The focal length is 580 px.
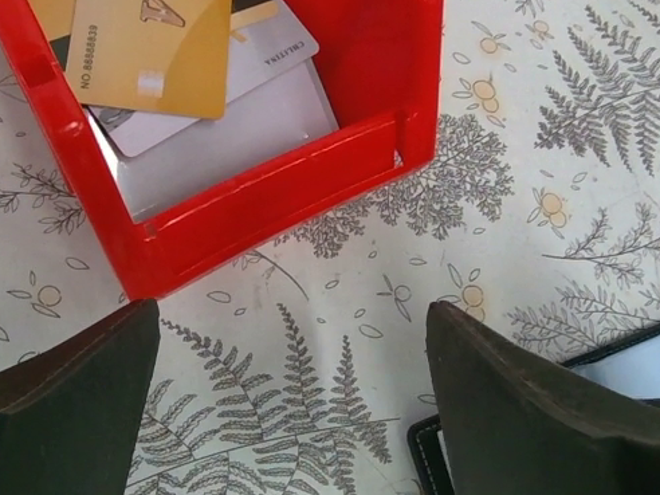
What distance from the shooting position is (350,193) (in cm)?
20.2

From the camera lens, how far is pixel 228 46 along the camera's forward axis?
0.208m

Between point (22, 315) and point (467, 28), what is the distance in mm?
225

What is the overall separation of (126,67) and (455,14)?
157 mm

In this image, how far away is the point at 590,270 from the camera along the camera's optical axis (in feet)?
0.860

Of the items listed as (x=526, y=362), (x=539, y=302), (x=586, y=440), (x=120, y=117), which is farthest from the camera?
(x=539, y=302)

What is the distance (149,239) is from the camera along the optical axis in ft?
0.534

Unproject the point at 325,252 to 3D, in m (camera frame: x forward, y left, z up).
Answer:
(0.227, 0.002, -0.002)

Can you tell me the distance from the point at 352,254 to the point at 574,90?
0.145 meters

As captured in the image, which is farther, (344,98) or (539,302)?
(539,302)

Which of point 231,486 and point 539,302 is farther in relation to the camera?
point 539,302

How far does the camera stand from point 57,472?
0.086 m

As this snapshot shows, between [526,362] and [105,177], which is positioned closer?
[526,362]

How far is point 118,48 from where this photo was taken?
19.4 centimetres

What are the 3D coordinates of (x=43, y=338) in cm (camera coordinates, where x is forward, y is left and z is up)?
(19.0, 9.7, -3.1)

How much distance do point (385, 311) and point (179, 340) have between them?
0.080 metres

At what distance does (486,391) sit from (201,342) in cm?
12.5

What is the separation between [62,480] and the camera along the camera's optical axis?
0.088 metres

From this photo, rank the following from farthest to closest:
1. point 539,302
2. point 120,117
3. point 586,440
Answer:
point 539,302 > point 120,117 > point 586,440

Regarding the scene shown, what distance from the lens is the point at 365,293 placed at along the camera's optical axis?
228 mm

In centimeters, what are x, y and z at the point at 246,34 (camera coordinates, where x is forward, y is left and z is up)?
(21.1, 3.1, 7.9)

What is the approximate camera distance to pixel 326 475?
209mm

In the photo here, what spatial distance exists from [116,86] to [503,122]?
0.554ft
